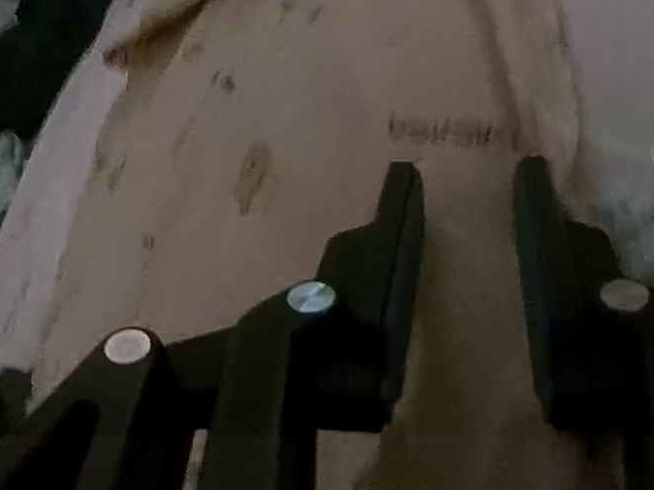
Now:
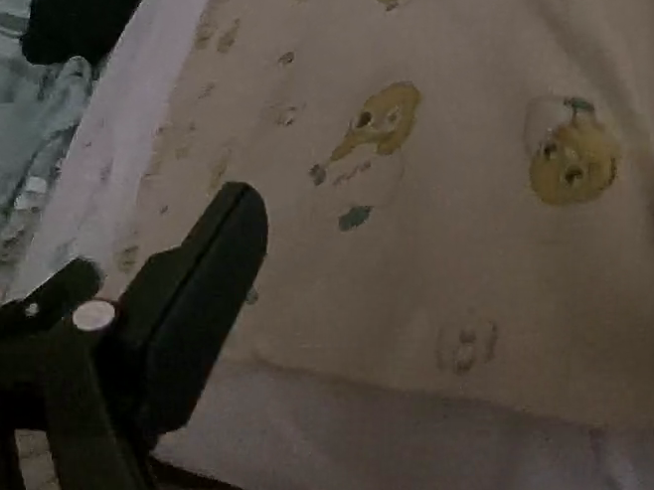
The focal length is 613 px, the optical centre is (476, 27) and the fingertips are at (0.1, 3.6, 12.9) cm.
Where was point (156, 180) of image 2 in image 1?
[53, 323]
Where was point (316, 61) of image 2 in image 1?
[174, 255]
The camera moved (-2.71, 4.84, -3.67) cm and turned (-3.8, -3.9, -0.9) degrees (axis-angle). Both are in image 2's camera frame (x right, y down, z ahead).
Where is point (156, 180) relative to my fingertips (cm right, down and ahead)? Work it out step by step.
Same point in image 1: (53, 323)
Lens distortion: too large to triangulate
Estimated depth ≈ 28.4 cm
Right of the camera ≈ -16.8 cm
Down from the camera ≈ 8.0 cm
From the fingertips = (right, down, depth) - fingertips = (-16.8, 8.0, 28.4) - (0.1, 3.6, 12.9) = (-16.9, 4.4, 15.5) cm
Between the fingers? no
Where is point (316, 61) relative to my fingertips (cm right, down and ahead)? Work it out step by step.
Same point in image 1: (174, 255)
Lens distortion: too large to triangulate
Estimated depth ≈ 21.5 cm
Right of the camera = (x - centre x) * depth / focal length = (316 - 476) * 21.5 / 613 = -5.6 cm
Down from the camera = (y - centre y) * depth / focal length = (61 - 27) * 21.5 / 613 = 1.2 cm
From the fingertips = (right, down, depth) - fingertips = (-5.6, 1.2, 21.5) - (0.1, 3.6, 12.9) = (-5.7, -2.4, 8.6) cm
Between the fingers? no
